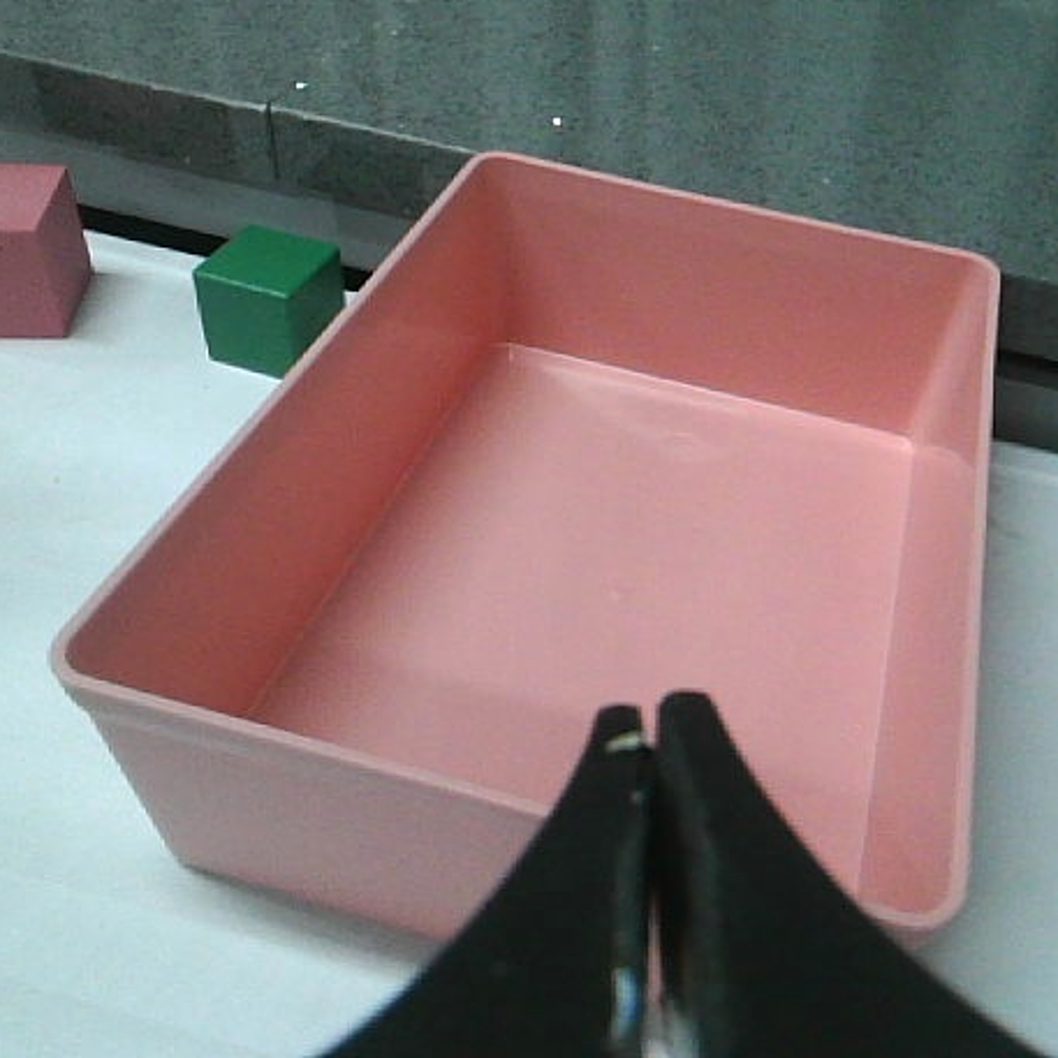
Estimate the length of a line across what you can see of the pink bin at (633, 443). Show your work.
True size ≈ 25.1 cm
Edges: (156, 529), (981, 573)
Apparent size = sqrt((981 - 156)^2 + (573 - 529)^2) = 826 px
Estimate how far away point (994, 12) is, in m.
0.764
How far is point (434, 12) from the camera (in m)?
0.653
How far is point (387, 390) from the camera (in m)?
0.462
